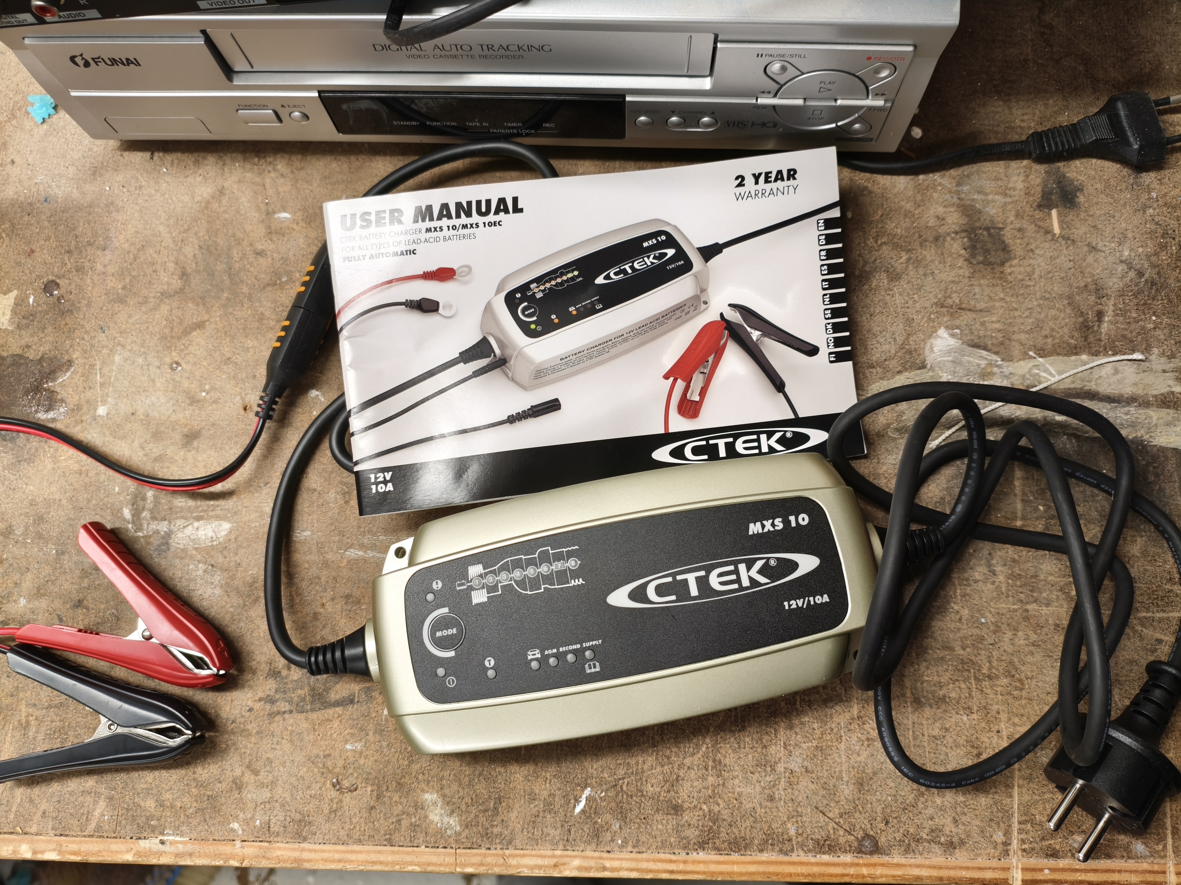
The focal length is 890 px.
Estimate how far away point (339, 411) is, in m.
0.350
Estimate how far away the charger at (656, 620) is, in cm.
33.7
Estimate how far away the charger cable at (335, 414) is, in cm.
36.3
